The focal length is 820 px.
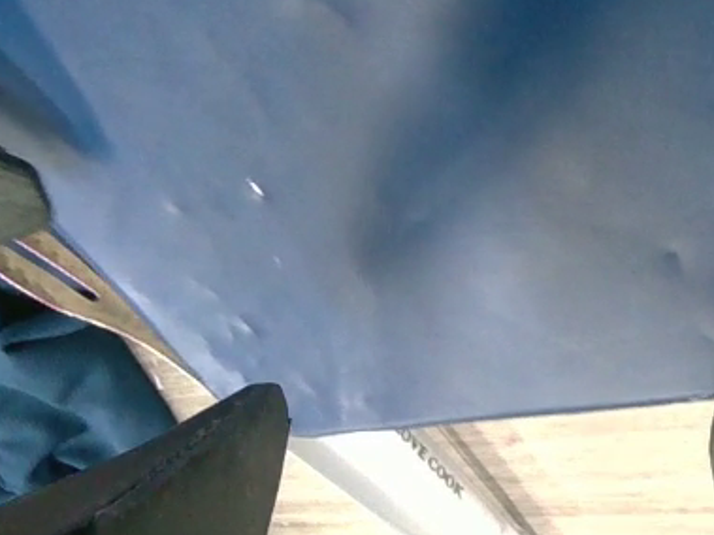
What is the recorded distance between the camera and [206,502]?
0.116 meters

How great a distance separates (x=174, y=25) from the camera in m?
0.131

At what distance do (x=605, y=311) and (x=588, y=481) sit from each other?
0.155m

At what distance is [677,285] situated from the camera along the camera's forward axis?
0.393ft

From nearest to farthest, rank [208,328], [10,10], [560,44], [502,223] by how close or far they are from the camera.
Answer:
[560,44] → [502,223] → [10,10] → [208,328]

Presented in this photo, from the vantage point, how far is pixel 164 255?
0.552 feet

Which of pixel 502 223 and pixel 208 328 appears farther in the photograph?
pixel 208 328

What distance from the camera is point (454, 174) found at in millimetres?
125

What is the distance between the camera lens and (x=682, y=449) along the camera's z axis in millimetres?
235

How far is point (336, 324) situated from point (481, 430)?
0.423 ft

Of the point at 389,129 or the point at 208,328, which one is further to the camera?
the point at 208,328

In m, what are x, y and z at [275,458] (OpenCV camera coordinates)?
(-0.014, 0.035, 0.151)

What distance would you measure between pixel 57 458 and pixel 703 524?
0.889 feet

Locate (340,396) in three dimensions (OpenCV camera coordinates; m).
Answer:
(-0.003, 0.027, 0.175)

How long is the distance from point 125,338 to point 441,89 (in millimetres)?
246

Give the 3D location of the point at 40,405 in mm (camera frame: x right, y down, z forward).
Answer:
(-122, 55, 347)

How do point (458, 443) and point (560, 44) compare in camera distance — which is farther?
point (458, 443)

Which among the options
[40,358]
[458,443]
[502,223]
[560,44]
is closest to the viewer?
[560,44]

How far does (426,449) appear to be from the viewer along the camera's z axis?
28.7 cm

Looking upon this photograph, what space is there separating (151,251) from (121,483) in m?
0.075

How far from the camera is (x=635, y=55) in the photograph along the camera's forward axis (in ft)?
0.334

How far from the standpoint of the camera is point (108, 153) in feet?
0.515

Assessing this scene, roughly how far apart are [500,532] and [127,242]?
189mm
